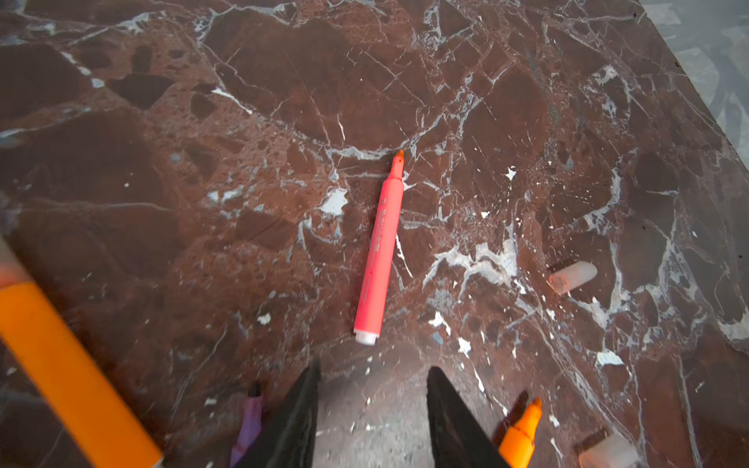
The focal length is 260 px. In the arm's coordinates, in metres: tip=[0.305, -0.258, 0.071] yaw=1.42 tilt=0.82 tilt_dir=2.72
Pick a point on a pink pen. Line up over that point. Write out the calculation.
Pink pen: pixel (368, 325)
Where the gripper would land: (340, 363)
Gap right in the image ≈ 0.012 m
Gap up in the image ≈ 0.018 m
Image right, in the arm's axes = (cos(yaw), sin(yaw)) = (cos(1.42), sin(1.42)) = (0.150, 0.989)
Image up, in the arm's axes = (-sin(yaw), cos(yaw)) = (-0.989, 0.150)
Move = gap right * image right + gap up * image up = 0.012 * (0.150, 0.989) + 0.018 * (-0.989, 0.150) = (-0.016, 0.015) m
Target = tip + move = (0.305, -0.258) + (-0.016, 0.015) = (0.289, -0.243) m
Distance to move = sqrt((-0.016)^2 + 0.015^2) = 0.022 m
Lined up to begin with (within 0.02 m)? 0.022 >= 0.02, so no
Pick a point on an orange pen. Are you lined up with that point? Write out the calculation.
Orange pen: pixel (94, 415)
Where the gripper would land: (340, 363)
Gap right in the image ≈ -0.104 m
Gap up in the image ≈ -0.014 m
Image right, in the arm's axes = (cos(yaw), sin(yaw)) = (cos(1.42), sin(1.42)) = (0.150, 0.989)
Image up, in the arm's axes = (-sin(yaw), cos(yaw)) = (-0.989, 0.150)
Move = gap right * image right + gap up * image up = -0.104 * (0.150, 0.989) + (-0.014) * (-0.989, 0.150) = (-0.002, -0.105) m
Target = tip + move = (0.305, -0.258) + (-0.002, -0.105) = (0.303, -0.363) m
Distance to move = sqrt((-0.002)^2 + (-0.105)^2) = 0.105 m
Lined up (within 0.02 m)? 0.105 >= 0.02, so no
